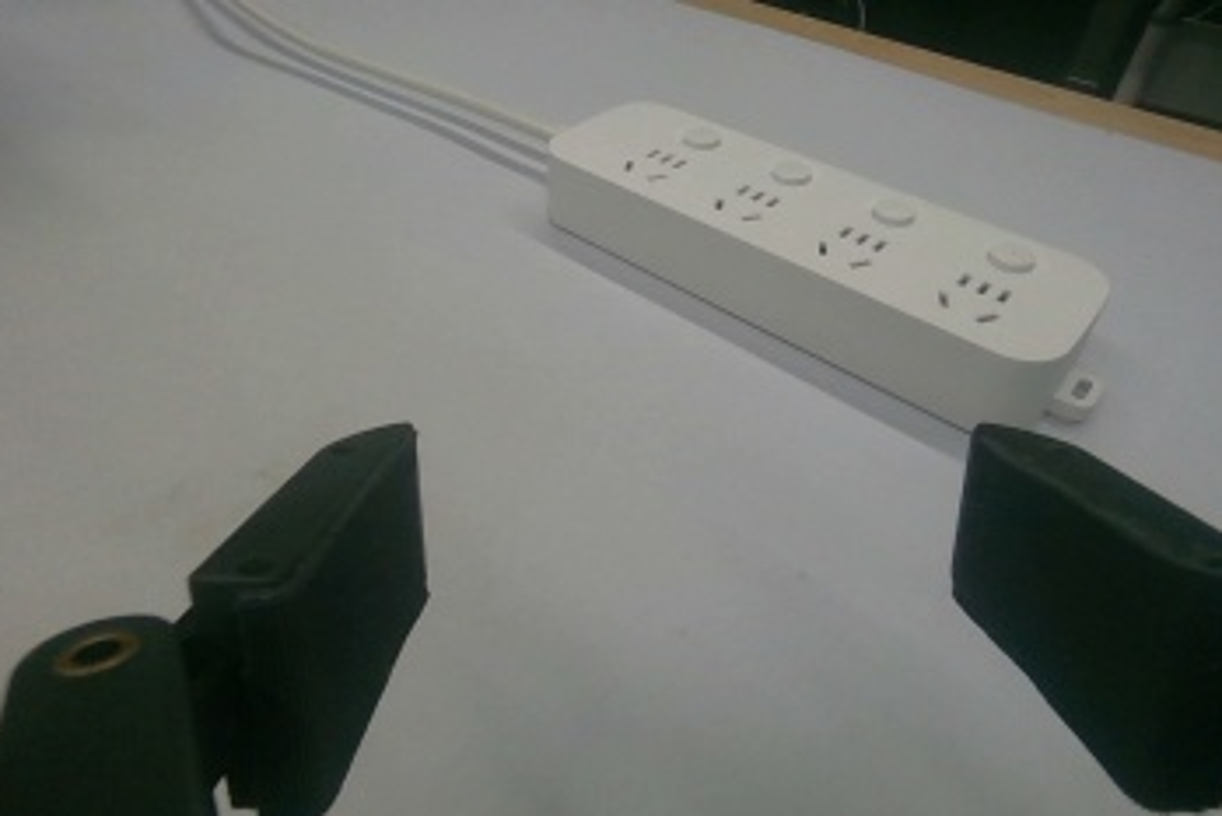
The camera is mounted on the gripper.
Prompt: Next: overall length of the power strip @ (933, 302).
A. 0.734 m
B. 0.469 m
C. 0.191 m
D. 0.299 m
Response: C

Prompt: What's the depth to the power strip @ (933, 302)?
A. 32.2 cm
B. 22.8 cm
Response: B

